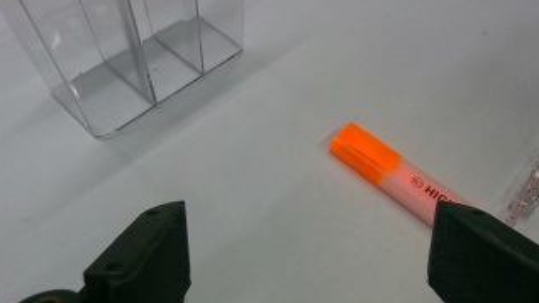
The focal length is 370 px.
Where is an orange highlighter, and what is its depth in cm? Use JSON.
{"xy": [407, 185], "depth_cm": 21.5}
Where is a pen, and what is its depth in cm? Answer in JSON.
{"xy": [527, 197], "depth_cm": 23.1}
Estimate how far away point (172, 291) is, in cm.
8.6
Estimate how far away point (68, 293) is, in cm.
6.7
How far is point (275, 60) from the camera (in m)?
0.276
